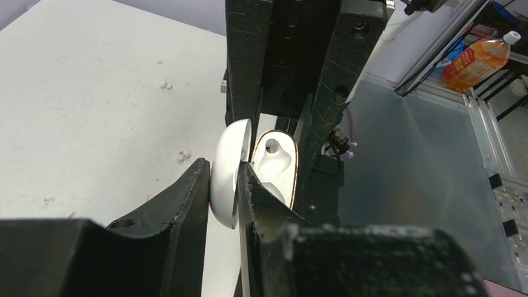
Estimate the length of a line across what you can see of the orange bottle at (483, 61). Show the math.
True size ≈ 10.5 cm
Edges: (472, 44), (491, 74)
Size in pixels = √((491 − 472)² + (74 − 44)²) = 36 px
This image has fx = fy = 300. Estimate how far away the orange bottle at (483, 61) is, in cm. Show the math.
Distance from the camera = focal length × true size ÷ size in pixels = 300 × 10.5 ÷ 36 = 87.5 cm
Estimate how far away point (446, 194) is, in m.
0.682
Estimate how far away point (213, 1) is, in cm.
83.6
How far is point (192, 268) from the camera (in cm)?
8.4
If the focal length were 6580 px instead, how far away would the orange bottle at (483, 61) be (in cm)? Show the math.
Distance from the camera = focal length × true size ÷ size in pixels = 6580 × 10.5 ÷ 36 = 1919.2 cm
